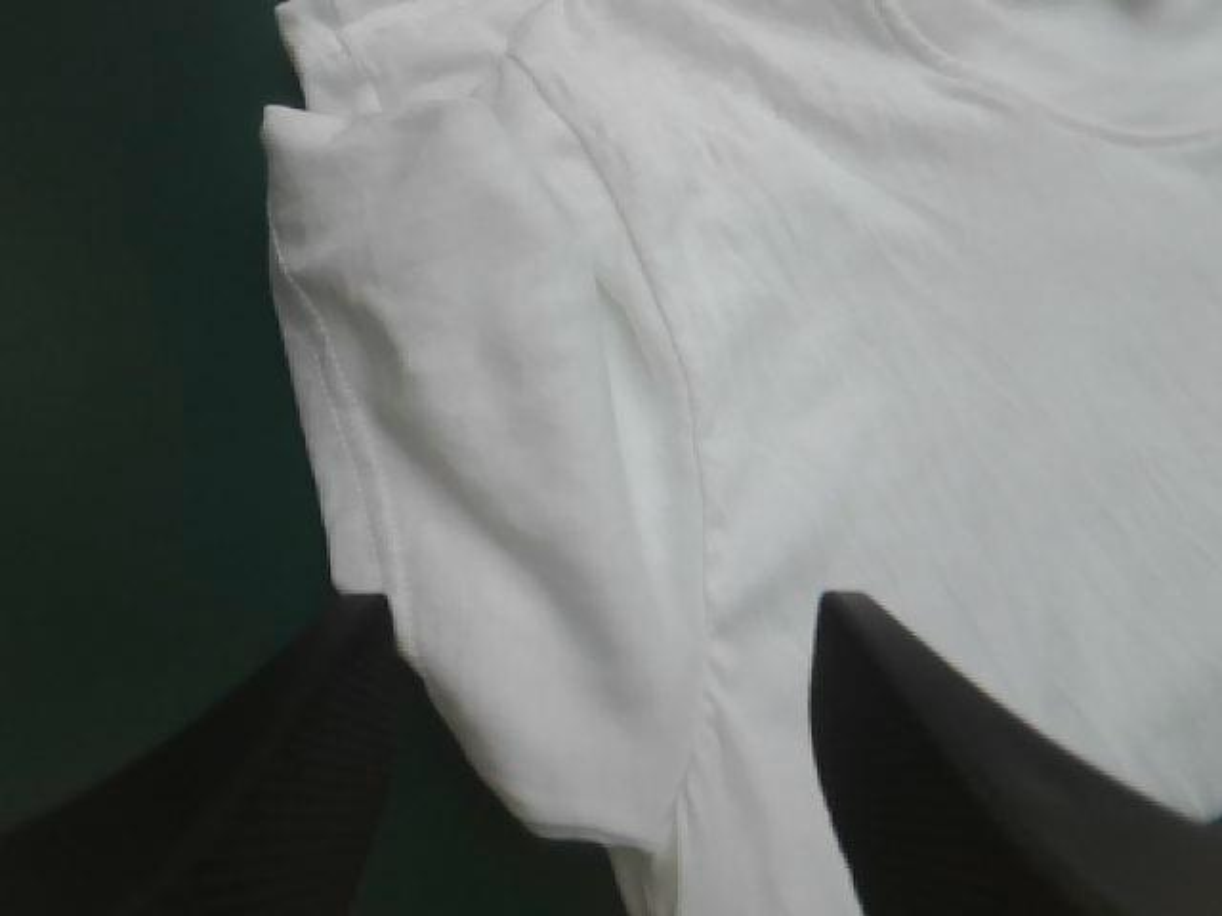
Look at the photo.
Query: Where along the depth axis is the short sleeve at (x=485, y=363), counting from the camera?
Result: approximately 8.4 inches
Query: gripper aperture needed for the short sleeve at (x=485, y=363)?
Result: approximately 3.6 inches
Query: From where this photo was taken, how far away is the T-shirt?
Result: approximately 9.4 inches
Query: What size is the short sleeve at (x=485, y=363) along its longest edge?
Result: approximately 6.6 inches
